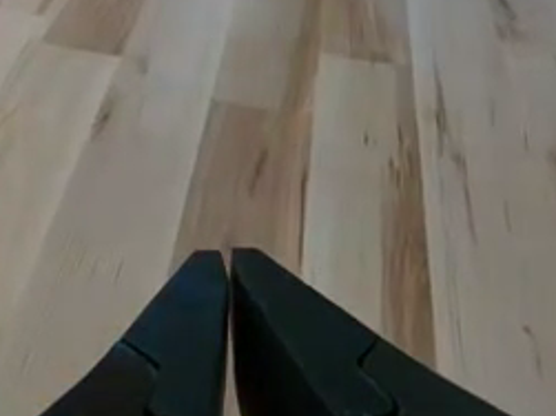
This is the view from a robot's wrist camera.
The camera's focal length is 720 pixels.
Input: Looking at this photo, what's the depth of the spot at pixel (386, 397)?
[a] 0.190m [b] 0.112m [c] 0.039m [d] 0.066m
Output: [d] 0.066m
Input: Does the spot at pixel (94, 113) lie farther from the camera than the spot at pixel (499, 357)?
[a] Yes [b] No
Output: [a] Yes
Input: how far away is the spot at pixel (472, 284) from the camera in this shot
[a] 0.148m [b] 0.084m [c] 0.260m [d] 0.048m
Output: [c] 0.260m
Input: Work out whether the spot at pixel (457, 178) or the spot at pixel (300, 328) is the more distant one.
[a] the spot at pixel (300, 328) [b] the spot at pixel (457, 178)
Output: [b] the spot at pixel (457, 178)
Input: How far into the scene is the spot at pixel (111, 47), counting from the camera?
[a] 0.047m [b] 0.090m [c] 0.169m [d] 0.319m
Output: [d] 0.319m
